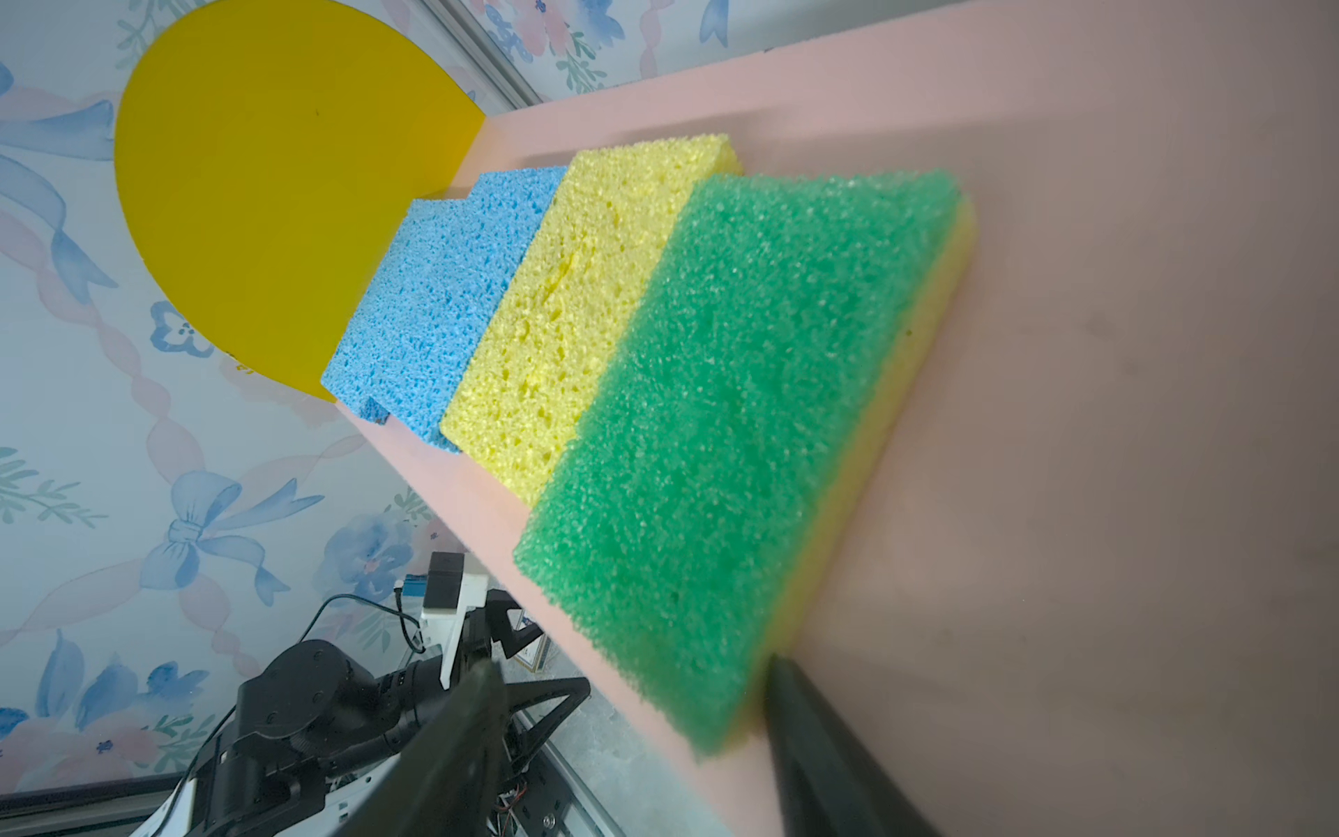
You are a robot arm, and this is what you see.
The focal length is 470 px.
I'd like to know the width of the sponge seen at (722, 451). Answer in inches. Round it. 3 in.
